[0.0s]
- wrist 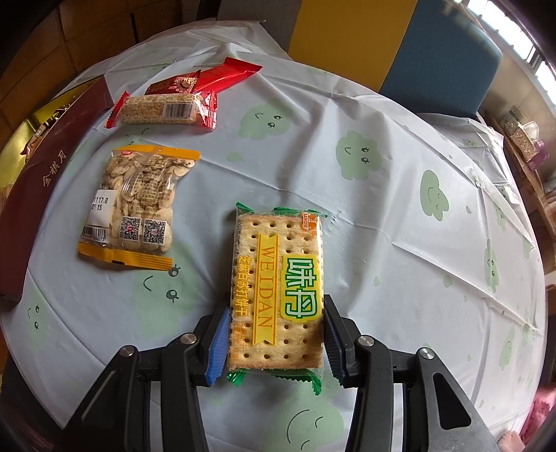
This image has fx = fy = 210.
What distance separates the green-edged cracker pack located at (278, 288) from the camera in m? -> 0.107m
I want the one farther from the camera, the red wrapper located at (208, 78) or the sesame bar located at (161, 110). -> The red wrapper
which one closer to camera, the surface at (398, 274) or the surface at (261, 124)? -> The surface at (398, 274)
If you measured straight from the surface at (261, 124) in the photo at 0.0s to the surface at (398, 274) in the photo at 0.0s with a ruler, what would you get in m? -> 0.172m
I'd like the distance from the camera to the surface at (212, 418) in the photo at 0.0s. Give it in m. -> 0.089m
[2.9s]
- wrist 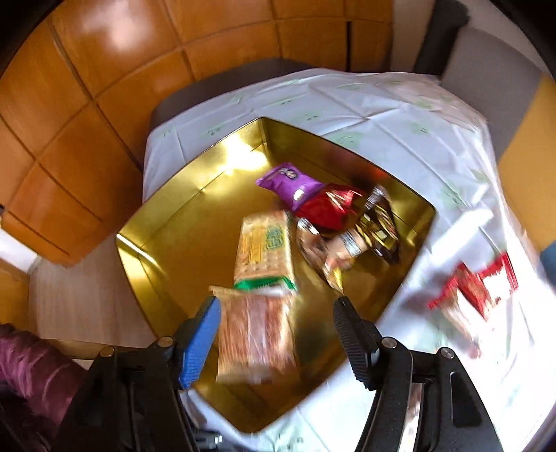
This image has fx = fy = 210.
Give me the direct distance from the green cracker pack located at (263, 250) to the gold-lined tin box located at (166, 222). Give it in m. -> 0.171m
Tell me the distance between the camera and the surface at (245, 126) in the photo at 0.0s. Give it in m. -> 0.171m
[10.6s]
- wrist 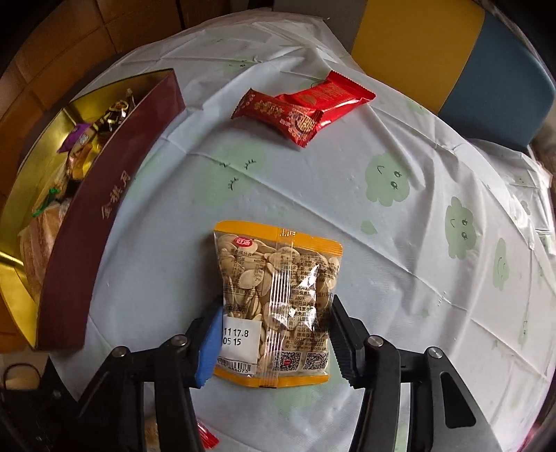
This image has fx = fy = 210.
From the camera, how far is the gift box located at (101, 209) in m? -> 0.120m
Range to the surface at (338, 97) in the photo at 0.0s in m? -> 0.207m
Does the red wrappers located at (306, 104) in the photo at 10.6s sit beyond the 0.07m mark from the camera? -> Yes
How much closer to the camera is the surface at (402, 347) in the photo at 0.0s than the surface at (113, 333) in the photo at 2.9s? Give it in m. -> 0.666m
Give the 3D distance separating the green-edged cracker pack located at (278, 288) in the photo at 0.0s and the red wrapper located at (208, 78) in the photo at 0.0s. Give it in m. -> 0.224m
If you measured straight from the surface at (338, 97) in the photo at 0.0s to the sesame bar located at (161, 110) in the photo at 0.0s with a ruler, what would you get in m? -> 0.197m
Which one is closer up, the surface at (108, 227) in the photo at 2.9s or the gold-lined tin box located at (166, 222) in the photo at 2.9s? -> The gold-lined tin box located at (166, 222) in the photo at 2.9s
